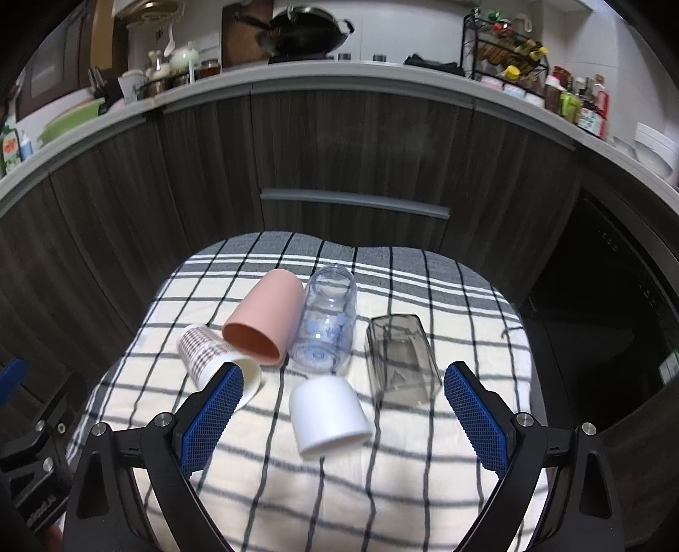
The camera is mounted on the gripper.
Input: Is the spot at pixel column 368, row 106 nearer the camera than the checked cloth located at column 382, row 488, or is it the reverse?
Output: Looks like the checked cloth located at column 382, row 488.
Input: How far back from the lens is the spot at pixel column 405, row 128? Measure in millimeters.
Output: About 560 millimeters.
Input: How far is the spot at pixel column 397, row 243 located from the white cup located at column 329, row 414? Measure in millimeters.
Output: Just about 692 millimeters.
Input: From the camera's viewpoint, is the spot at pixel column 453, row 469 closer in than the spot at pixel column 422, row 365?
Output: yes
